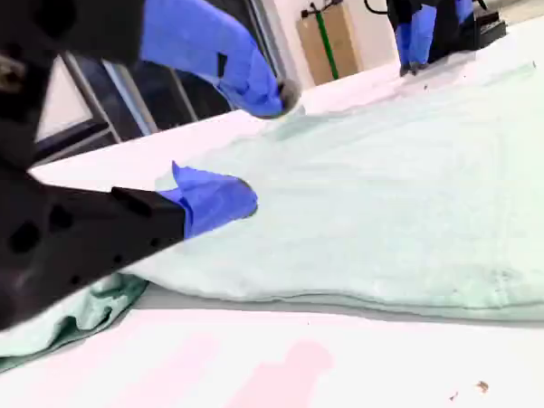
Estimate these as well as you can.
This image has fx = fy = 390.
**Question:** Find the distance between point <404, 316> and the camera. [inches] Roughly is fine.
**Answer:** 4

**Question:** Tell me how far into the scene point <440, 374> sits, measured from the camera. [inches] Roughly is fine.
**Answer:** 4

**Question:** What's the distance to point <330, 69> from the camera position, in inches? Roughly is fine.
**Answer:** 75

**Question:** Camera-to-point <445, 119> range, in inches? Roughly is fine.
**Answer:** 9

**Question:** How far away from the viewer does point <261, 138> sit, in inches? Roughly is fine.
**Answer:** 15

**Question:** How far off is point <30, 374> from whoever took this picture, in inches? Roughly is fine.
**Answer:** 6

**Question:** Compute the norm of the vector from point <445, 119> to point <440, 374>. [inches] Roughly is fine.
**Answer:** 7

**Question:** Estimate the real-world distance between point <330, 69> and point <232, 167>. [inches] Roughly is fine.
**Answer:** 70

